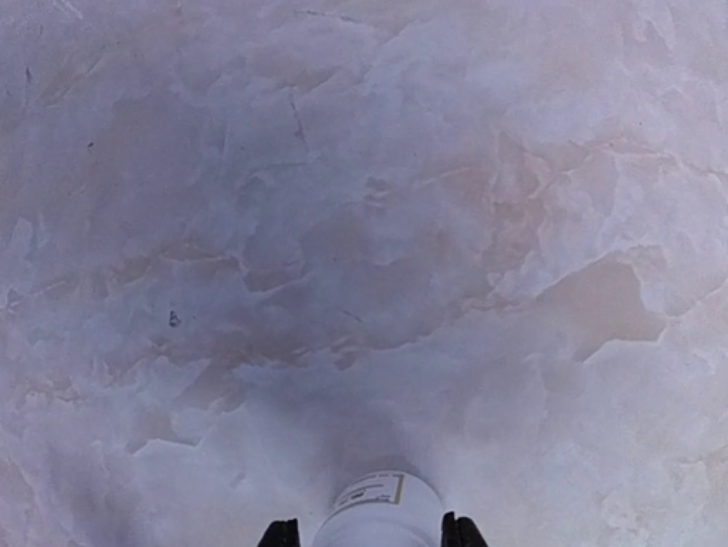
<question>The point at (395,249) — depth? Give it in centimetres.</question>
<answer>15.1</answer>
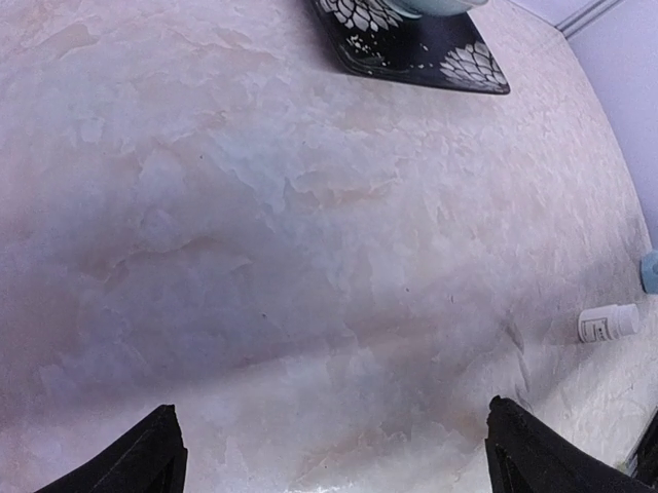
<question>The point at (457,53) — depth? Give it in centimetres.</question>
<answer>29.9</answer>
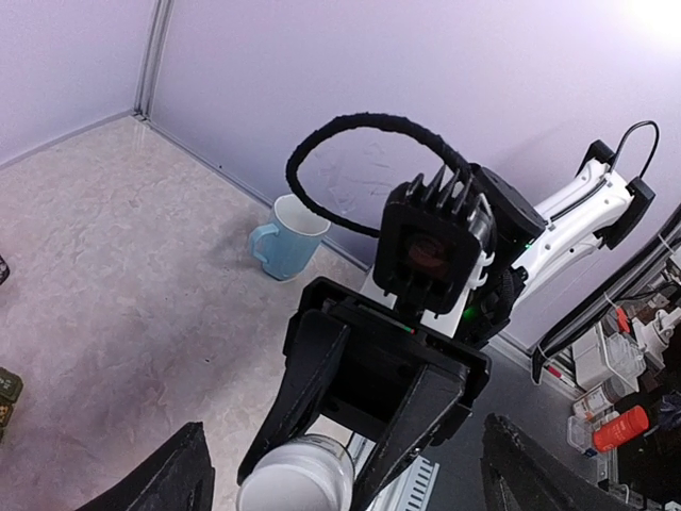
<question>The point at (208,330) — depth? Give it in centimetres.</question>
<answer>45.4</answer>
